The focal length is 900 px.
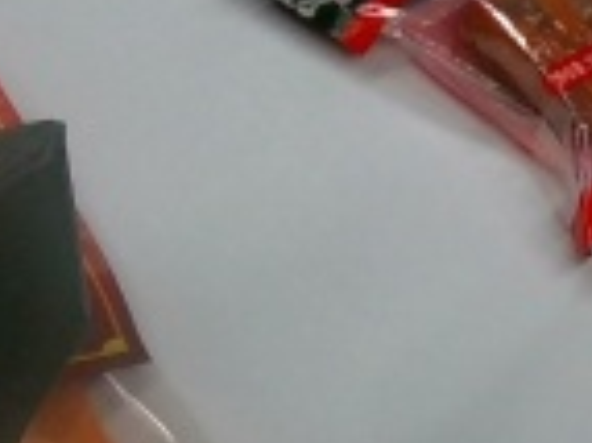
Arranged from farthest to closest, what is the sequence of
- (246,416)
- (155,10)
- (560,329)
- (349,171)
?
1. (155,10)
2. (349,171)
3. (560,329)
4. (246,416)

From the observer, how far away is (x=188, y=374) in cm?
18.9

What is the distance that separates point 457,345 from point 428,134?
64 mm

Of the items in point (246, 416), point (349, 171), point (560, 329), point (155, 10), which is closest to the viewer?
point (246, 416)

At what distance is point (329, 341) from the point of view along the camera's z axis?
198 mm

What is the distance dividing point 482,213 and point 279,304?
59 millimetres

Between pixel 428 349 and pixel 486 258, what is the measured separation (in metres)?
0.031

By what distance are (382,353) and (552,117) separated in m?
0.078

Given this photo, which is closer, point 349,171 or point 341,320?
point 341,320

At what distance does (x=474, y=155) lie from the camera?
0.236 metres

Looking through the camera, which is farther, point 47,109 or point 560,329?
point 47,109

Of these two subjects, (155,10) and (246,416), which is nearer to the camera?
(246,416)

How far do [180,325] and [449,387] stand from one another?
59 mm

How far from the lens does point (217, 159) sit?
225 millimetres

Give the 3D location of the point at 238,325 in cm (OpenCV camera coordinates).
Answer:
(-1.2, 2.2, 19.8)

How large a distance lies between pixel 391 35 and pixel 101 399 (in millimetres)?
124

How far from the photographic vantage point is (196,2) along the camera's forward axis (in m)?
0.258

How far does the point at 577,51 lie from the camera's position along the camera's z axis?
0.232 metres

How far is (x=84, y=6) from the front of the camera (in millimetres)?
252

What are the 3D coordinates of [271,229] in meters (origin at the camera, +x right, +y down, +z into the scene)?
(-0.005, 0.002, 0.214)

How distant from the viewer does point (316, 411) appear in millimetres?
187

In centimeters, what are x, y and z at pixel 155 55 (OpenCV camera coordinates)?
(-3.6, -4.4, 24.4)

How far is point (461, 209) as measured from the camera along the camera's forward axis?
0.225 m
